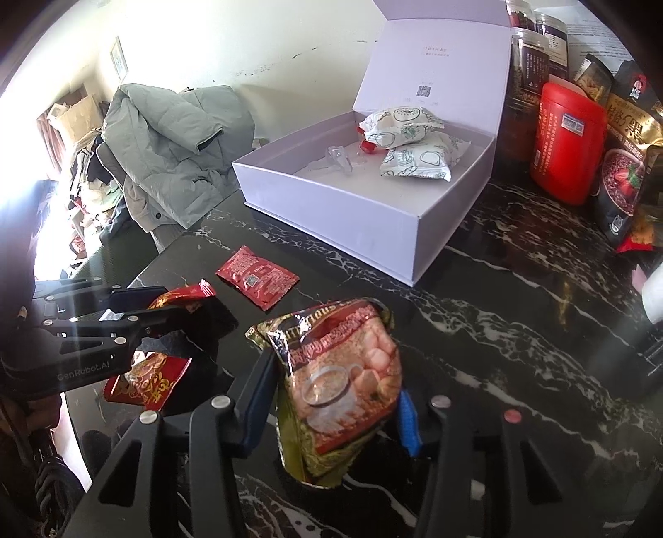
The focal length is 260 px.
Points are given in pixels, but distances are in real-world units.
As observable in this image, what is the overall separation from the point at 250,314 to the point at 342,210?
4.04 inches

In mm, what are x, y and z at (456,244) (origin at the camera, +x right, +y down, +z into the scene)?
(109, -36, 197)

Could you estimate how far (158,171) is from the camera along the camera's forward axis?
531mm

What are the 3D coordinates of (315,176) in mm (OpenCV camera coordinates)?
(-18, -141, 303)

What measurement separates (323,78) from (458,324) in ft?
2.22

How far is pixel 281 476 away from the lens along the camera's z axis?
0.11 m

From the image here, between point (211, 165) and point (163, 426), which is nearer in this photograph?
point (163, 426)

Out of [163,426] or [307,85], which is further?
[307,85]

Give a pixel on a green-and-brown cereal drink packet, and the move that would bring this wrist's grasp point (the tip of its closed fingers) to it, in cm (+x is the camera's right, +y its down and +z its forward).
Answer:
(344,373), offset (0.5, -0.4, -3.8)

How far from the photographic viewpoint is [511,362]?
12.7 centimetres

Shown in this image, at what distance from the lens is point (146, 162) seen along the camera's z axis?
49.9cm

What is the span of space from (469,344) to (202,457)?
0.15m

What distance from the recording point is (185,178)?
0.59 meters

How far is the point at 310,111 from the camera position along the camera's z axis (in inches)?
23.92

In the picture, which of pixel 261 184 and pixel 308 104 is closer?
pixel 261 184

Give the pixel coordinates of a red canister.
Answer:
[568,149]

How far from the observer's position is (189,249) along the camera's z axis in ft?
0.85

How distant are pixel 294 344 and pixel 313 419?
33 mm

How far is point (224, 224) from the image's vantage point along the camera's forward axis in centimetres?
27.5
